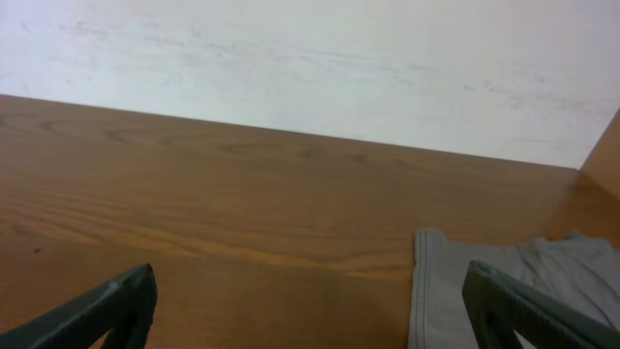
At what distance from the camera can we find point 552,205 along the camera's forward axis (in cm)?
48.7

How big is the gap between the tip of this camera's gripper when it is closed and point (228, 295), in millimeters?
214

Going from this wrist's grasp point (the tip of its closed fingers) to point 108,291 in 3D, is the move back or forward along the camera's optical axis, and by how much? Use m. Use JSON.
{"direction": "back", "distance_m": 0.019}

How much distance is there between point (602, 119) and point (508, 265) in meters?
0.438

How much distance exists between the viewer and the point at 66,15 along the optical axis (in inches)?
21.06

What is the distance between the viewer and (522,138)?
59.9 centimetres

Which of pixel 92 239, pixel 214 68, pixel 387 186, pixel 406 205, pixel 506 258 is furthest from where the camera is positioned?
pixel 214 68

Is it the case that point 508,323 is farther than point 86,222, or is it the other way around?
point 86,222

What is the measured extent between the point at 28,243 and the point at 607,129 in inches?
35.06

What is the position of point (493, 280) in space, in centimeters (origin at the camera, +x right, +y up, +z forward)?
(4.8, -2.8, 8.1)

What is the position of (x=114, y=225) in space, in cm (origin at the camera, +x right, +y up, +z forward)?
(-21.0, -5.7, 34.0)

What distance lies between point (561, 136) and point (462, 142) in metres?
0.184

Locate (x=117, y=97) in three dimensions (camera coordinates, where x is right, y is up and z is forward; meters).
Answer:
(-0.365, 0.146, 0.601)

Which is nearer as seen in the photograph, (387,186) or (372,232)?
(372,232)

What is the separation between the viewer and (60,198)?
1.205 feet

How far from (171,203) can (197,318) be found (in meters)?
0.167

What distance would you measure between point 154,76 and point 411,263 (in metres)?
0.537

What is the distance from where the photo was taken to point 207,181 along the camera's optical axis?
1.417 ft

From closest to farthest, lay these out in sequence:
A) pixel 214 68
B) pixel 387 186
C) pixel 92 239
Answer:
pixel 92 239, pixel 387 186, pixel 214 68

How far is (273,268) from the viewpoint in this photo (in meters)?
0.315

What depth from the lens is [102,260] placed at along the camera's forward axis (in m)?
0.298

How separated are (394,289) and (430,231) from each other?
0.116 metres

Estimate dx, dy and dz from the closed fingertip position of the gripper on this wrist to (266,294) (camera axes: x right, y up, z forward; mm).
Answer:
(-37, -76, 193)

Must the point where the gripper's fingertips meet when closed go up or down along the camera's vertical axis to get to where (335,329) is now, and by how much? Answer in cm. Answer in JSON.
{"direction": "down", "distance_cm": 9.7}

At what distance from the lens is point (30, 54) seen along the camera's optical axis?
0.570 metres

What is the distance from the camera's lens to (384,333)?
0.877ft

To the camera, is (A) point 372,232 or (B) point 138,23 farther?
(B) point 138,23
